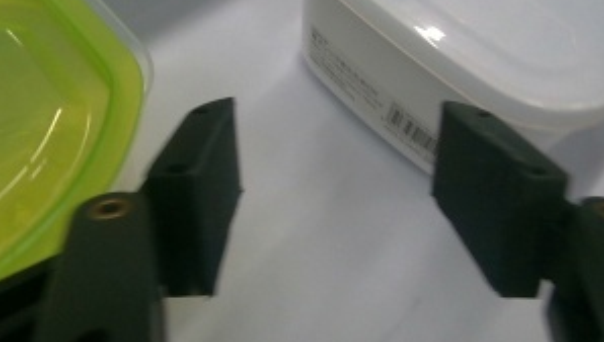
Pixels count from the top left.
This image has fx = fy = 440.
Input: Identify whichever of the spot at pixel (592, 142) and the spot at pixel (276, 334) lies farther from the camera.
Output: the spot at pixel (592, 142)
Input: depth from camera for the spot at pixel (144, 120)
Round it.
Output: 17 centimetres
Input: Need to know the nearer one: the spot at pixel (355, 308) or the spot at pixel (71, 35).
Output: the spot at pixel (71, 35)
